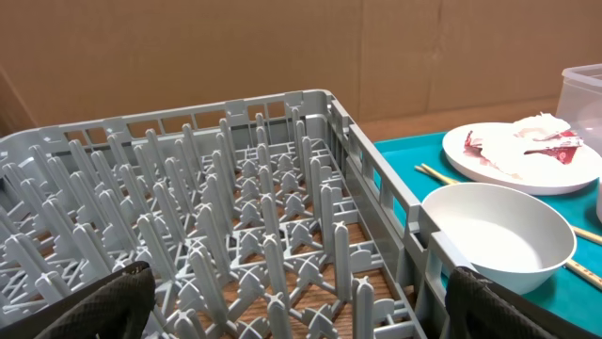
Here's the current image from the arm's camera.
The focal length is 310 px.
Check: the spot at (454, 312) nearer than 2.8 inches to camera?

No.

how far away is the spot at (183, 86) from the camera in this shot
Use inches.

Estimated at 21.9 inches.

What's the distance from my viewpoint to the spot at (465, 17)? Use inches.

Looks like 21.2 inches.

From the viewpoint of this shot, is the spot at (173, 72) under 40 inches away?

Yes.

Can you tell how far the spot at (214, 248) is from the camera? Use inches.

Somewhere near 11.1 inches.

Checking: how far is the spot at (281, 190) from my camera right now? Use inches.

15.9 inches, roughly.

